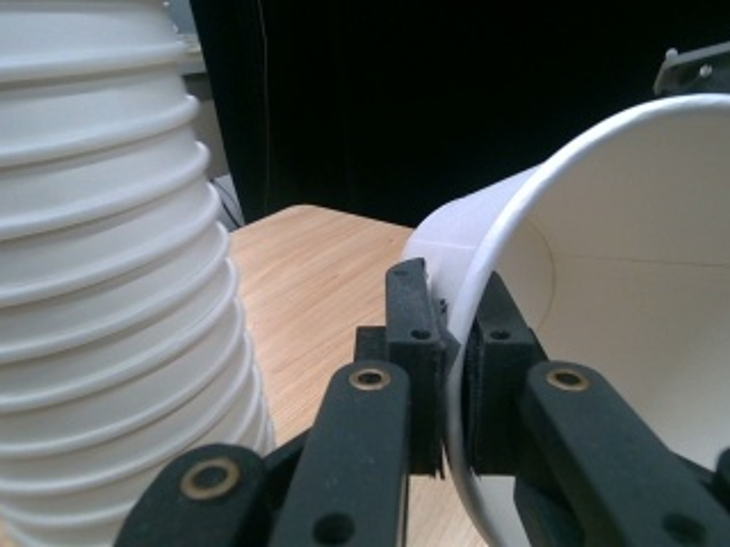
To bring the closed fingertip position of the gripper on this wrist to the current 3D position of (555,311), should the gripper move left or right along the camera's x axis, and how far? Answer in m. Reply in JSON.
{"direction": "right", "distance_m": 0.064}

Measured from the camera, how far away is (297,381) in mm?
351

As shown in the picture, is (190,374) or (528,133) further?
(528,133)

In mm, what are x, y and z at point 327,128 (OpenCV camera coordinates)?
(-114, -442, 1512)

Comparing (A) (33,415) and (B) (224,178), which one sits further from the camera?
(B) (224,178)

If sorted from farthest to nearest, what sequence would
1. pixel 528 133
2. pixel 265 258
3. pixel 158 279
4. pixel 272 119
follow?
1. pixel 272 119
2. pixel 528 133
3. pixel 265 258
4. pixel 158 279

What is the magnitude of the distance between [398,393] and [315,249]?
479mm

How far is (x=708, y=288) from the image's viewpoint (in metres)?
0.160

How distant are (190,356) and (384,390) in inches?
3.39

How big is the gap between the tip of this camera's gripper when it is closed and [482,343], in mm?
33

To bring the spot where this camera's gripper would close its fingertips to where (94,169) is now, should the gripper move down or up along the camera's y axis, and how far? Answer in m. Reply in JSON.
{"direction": "up", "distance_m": 0.029}

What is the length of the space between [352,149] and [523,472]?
58.41 inches

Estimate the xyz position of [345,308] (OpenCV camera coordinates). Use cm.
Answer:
(-1.7, 3.1, 43.2)

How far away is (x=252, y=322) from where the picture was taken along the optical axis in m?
0.421

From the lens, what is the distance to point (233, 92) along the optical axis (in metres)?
1.373

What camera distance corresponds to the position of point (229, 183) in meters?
1.700

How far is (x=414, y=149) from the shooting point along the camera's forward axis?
4.405ft

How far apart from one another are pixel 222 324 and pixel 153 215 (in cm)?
4.3

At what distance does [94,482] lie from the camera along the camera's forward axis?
13.1 cm

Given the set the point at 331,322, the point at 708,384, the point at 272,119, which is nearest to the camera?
the point at 708,384

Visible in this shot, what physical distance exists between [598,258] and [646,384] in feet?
0.160

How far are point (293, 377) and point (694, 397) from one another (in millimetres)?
254

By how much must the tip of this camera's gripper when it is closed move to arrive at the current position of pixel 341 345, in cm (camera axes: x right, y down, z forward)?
(-3.3, 4.9, 27.3)

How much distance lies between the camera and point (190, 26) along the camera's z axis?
5.303 ft

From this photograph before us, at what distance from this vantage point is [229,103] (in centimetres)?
138.4

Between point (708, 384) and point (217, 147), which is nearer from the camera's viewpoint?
point (708, 384)

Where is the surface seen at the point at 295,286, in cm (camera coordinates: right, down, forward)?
(-6.6, 1.2, 47.3)
